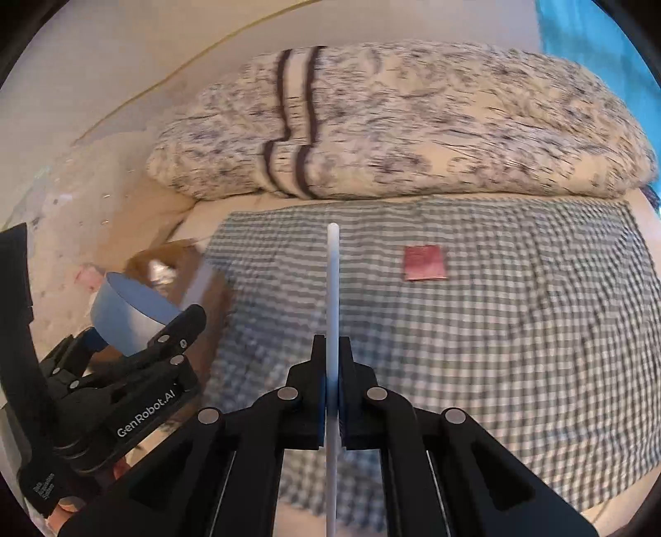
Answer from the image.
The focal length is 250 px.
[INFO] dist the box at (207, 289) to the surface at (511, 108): 0.76m
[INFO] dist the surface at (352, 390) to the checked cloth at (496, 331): 0.29m
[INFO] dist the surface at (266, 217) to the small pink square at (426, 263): 0.38m
